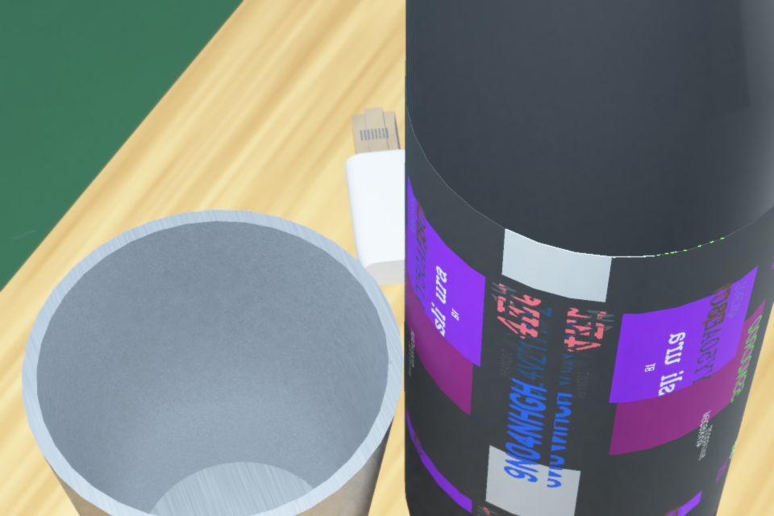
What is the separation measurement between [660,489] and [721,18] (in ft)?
0.468

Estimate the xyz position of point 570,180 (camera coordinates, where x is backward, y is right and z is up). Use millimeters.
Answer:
(-345, 30, 13)

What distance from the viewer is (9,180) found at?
115.7 centimetres

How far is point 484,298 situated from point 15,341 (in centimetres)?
18.2

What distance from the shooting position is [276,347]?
46.9 centimetres

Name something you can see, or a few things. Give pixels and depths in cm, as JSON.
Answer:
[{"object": "plug", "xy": [377, 194], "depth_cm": 53.9}]

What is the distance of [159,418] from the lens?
0.481m

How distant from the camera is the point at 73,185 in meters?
1.154

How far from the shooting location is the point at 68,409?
17.38 inches

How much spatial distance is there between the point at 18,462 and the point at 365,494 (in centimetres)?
11.7

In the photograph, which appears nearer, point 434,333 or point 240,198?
point 434,333

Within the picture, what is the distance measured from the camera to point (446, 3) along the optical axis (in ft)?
1.110

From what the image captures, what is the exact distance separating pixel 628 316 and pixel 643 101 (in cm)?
5.9

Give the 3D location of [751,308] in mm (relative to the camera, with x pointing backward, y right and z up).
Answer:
(-395, 69, -10)

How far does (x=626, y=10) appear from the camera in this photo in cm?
32.0

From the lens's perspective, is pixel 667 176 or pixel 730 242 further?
pixel 730 242

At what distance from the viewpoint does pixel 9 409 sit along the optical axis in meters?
0.517

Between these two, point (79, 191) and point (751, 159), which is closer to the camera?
point (751, 159)
